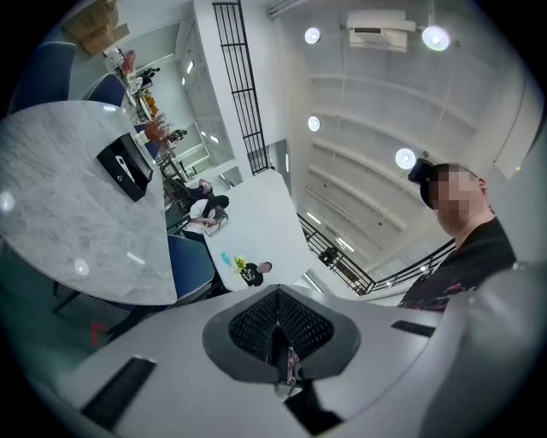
more remote of pixel (x=234, y=139) and pixel (x=343, y=199):
pixel (x=343, y=199)
more distant: pixel (x=226, y=221) or pixel (x=244, y=265):
pixel (x=226, y=221)
sensor-to-pixel (x=321, y=203) distance (m):
6.6
pixel (x=321, y=203) / pixel (x=234, y=139) distance (m):
5.1
pixel (x=236, y=206) distance to camera (m):
3.9
sensor-to-pixel (x=191, y=124) distance (m):
4.1
